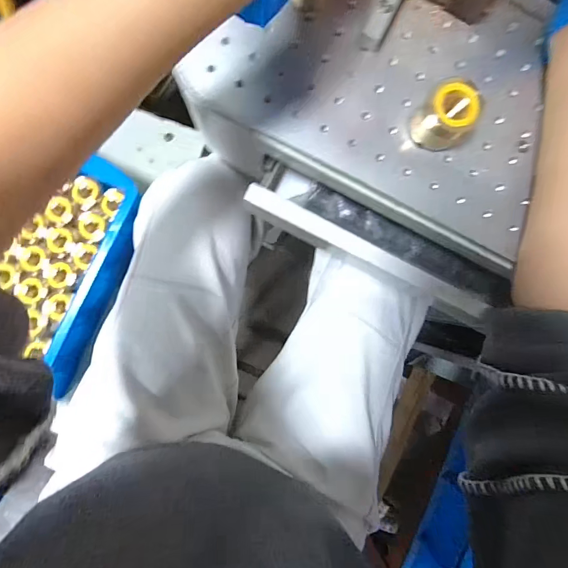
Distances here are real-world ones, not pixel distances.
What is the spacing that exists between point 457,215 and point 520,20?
0.171 meters

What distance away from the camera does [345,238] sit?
0.333m

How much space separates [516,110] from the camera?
29.8cm

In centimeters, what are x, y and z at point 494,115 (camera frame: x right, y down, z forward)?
(17.4, -13.9, 29.8)

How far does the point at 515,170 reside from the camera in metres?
0.297

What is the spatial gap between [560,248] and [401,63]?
193mm

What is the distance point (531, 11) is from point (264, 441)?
502 mm

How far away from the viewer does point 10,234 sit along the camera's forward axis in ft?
0.614

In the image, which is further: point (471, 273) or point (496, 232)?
point (471, 273)

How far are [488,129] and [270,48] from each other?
0.190m

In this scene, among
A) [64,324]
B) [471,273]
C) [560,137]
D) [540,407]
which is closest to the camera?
[540,407]

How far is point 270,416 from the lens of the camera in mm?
456

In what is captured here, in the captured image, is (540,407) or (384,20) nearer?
(540,407)

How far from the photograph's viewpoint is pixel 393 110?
292mm

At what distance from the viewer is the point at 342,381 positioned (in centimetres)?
42.3

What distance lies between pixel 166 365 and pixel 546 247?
0.369 m

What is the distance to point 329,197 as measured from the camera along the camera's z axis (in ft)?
1.148

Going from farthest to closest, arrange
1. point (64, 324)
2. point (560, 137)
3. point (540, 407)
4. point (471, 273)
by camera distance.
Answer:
point (64, 324), point (471, 273), point (560, 137), point (540, 407)

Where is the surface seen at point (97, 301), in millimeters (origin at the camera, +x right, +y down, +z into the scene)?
(-246, 24, 474)

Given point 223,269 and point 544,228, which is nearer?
point 544,228

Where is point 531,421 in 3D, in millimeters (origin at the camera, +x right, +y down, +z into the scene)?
(162, 90, 236)

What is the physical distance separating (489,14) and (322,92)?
15.3 cm

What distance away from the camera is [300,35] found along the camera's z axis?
29.0cm
